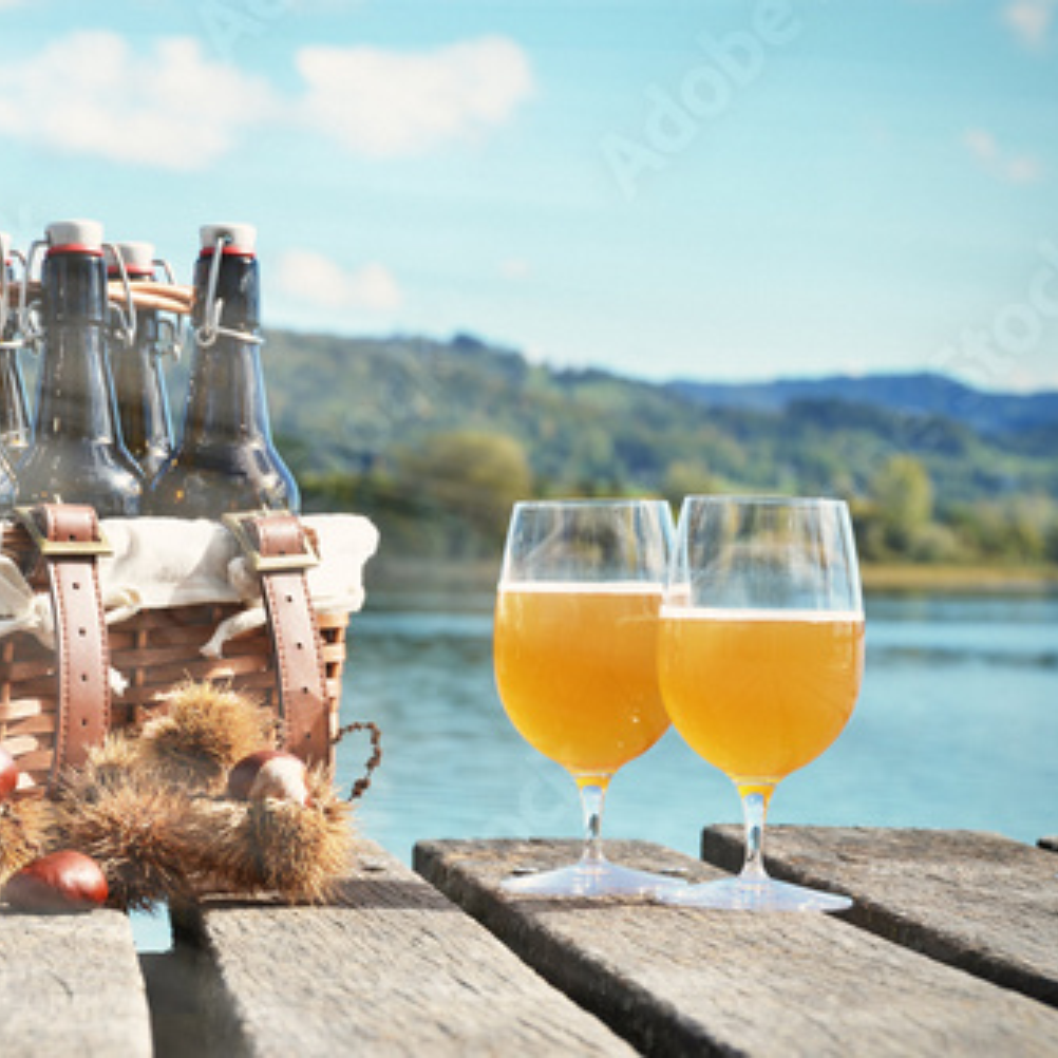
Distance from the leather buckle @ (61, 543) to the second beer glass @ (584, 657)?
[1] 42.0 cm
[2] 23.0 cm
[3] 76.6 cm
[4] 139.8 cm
2
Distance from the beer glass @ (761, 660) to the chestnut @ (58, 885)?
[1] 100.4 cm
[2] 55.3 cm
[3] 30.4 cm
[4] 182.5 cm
3
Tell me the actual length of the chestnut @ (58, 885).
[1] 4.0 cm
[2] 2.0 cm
1
